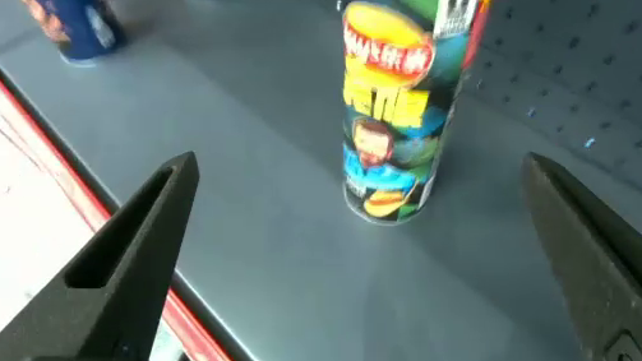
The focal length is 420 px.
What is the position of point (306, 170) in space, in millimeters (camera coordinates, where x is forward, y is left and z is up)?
(345, 11, 8)

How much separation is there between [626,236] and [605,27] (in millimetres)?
243

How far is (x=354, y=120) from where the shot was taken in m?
0.234

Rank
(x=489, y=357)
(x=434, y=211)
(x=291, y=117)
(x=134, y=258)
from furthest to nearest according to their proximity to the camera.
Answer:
1. (x=291, y=117)
2. (x=434, y=211)
3. (x=489, y=357)
4. (x=134, y=258)

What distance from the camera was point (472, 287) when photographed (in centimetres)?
28.5

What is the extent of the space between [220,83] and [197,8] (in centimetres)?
12.5

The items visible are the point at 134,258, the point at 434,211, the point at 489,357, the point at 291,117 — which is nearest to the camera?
the point at 134,258

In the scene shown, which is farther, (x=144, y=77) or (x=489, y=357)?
(x=144, y=77)

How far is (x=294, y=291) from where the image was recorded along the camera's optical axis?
0.947 ft

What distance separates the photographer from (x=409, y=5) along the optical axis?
0.157 metres

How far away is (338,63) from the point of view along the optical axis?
41.2 cm

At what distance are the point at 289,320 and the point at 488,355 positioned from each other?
0.127 m

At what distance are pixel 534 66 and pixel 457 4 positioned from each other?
0.673ft

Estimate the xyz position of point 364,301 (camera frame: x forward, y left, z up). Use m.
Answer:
(0.283, -0.029, -0.081)

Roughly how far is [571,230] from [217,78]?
1.188 feet

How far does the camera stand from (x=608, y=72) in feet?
0.935

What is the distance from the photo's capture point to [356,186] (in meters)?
0.287

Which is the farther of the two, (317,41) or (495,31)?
(317,41)

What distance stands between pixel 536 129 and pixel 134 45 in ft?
1.293

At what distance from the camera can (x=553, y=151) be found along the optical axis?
1.134ft

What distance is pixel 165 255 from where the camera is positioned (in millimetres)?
101

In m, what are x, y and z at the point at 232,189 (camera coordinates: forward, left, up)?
(0.337, 0.070, -0.007)

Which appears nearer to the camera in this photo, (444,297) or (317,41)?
(444,297)
